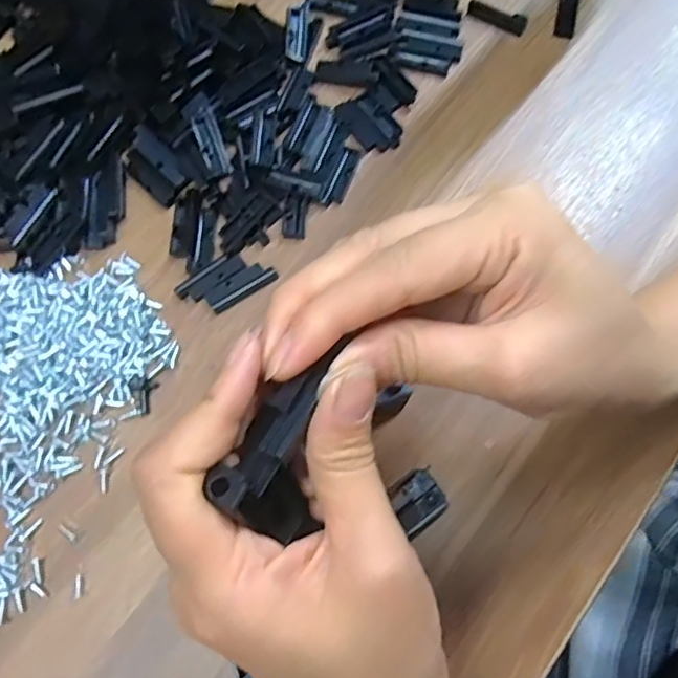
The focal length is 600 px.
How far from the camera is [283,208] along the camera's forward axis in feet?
1.02

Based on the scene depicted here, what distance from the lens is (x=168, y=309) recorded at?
299 mm

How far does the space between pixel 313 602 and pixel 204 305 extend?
0.583ft

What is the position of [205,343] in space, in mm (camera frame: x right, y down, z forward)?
(-63, 2, 293)

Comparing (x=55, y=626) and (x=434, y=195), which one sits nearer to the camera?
(x=55, y=626)

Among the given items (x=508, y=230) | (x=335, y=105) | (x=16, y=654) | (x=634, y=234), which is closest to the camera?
(x=508, y=230)

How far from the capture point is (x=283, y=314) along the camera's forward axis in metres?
0.17

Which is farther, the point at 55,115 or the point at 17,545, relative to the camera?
the point at 55,115

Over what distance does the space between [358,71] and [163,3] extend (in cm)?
11.1

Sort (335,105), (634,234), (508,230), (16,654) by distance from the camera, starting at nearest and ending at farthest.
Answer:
(508,230) < (16,654) < (634,234) < (335,105)

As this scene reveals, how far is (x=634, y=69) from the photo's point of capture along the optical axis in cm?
31.9

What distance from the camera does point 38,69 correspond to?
0.33m

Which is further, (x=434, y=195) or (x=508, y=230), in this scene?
(x=434, y=195)

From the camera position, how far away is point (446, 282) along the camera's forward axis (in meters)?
0.16

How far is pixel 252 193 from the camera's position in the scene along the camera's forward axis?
31.0 centimetres

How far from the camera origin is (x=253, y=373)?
0.16 m

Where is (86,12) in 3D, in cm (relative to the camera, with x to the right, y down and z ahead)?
(-13.2, -17.4, 33.4)

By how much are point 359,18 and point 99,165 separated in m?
0.16

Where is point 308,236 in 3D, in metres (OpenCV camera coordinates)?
(-0.014, -0.052, 0.308)

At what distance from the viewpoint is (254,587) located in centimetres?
14.8

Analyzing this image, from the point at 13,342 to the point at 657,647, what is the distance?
0.39m

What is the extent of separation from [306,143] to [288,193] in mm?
30

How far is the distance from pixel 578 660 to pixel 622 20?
0.39 metres
